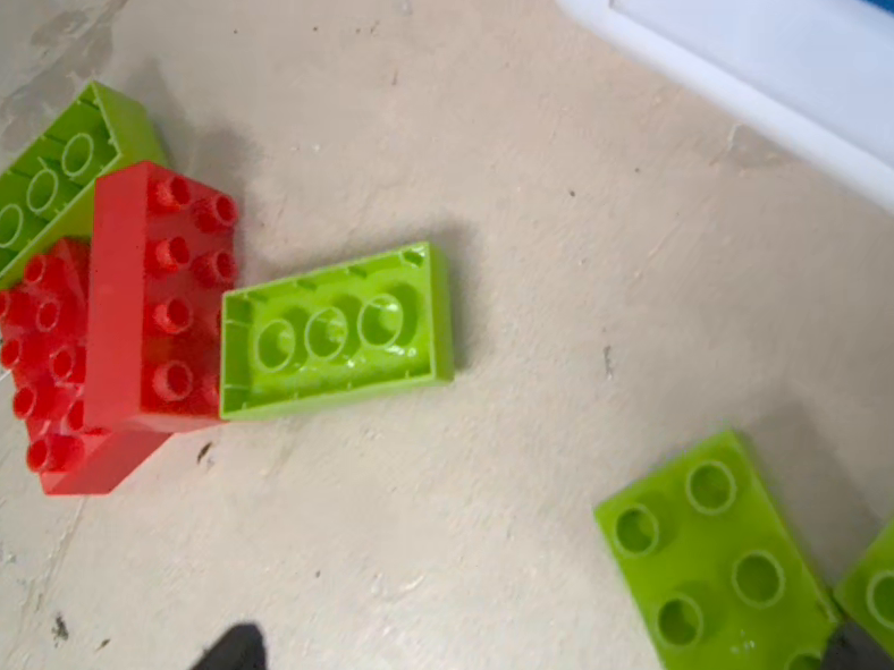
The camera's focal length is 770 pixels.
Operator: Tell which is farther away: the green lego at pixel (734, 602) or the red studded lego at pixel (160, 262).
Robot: the red studded lego
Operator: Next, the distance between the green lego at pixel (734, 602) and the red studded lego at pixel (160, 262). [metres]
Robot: ~0.157 m
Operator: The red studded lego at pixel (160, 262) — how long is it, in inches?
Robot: ~2.5 in
